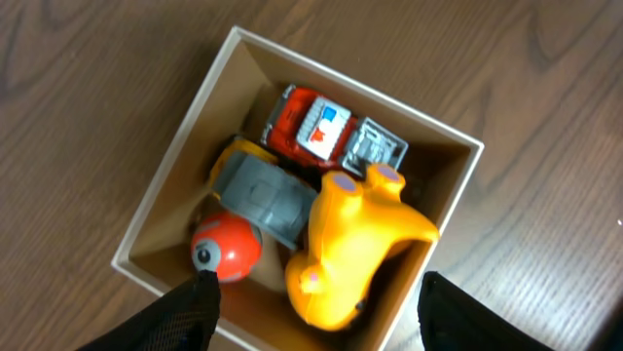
Question: What is the Euclidean distance from the gripper fingertips to the yellow duck-like toy? (Unit: centimeters) Reply in plain English.
Answer: Roughly 9.6 cm.

Question: Would the hand remain short of the eye following a 20 cm forward move along its axis?
Answer: No.

Question: Is the eye left or right of the gripper, and by how much? (Unit: centimeters) Reply in plain English.
Answer: Estimate: 8.1 cm left.

